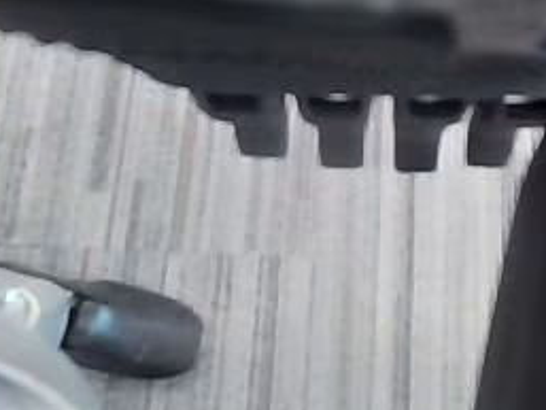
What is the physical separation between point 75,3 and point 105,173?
55.2 cm

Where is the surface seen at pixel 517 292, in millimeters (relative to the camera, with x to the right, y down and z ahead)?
(25, 9, 61)

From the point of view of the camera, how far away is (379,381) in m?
0.605

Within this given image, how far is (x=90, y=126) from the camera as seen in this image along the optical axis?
0.599 m

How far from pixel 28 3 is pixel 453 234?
1.990ft

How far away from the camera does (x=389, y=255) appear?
61.9 centimetres

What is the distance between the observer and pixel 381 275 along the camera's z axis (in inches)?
24.21

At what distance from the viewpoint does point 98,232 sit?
1.937 ft

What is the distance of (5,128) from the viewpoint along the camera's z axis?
1.938 feet

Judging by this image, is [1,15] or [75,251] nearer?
[1,15]

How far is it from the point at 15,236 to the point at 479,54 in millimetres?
571

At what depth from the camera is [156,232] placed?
0.595m

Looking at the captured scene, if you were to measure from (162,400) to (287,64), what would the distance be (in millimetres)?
549

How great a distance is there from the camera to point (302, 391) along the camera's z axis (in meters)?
0.595

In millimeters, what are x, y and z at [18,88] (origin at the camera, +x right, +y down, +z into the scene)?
(-212, -100, 595)

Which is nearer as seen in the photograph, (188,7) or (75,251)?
(188,7)

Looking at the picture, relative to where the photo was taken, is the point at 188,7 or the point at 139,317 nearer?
the point at 188,7

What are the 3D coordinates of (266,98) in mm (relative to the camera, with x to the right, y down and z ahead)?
(-1, -16, 102)

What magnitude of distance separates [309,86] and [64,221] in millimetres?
538

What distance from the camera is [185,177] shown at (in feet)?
1.980

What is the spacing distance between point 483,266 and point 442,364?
0.348 ft
